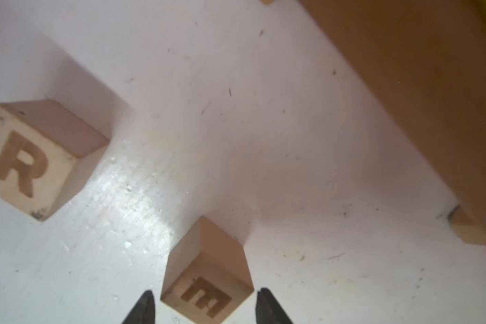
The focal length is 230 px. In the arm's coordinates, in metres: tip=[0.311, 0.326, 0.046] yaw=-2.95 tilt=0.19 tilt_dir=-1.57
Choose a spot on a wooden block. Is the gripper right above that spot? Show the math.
Wooden block: at (207, 285)
Spot straight below the gripper: (211, 298)
Offset right in the picture ≈ -0.002 m
Offset up in the picture ≈ 0.006 m
Picture right, in the arm's axes = (cos(yaw), sin(yaw)) = (cos(-2.95), sin(-2.95)) = (-0.982, -0.190)
Picture up, in the arm's axes = (-sin(yaw), cos(yaw)) = (0.190, -0.982)
Move = offset right × picture right + offset up × picture up = -0.002 × (-0.982, -0.190) + 0.006 × (0.190, -0.982) = (0.003, -0.006) m
Target = tip + move = (0.311, 0.326) + (0.003, -0.006) = (0.314, 0.320) m
Length of the move = √(0.003² + (-0.006)²) = 0.007 m
Lined up (within 0.02 m)? 0.007 < 0.02, so yes
